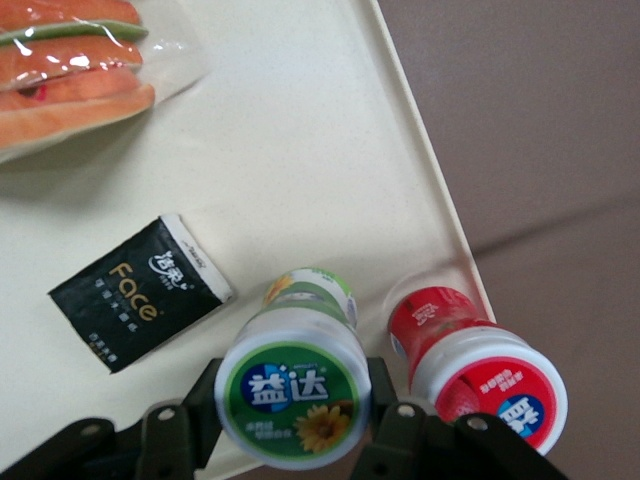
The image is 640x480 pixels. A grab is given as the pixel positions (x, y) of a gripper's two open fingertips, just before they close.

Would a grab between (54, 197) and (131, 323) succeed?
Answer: No

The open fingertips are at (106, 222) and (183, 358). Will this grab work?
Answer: Yes

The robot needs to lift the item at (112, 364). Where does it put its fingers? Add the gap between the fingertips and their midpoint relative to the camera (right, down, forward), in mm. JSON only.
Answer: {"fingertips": [[111, 230], [194, 342]], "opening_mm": 76, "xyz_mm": [-95, 26, 213]}

